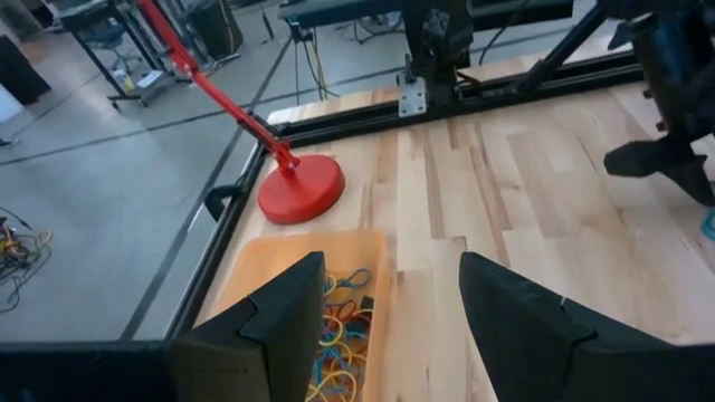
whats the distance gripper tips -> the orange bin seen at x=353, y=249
34.4 cm

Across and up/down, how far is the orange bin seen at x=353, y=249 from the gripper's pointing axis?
left: 2.0 cm / down: 15.1 cm

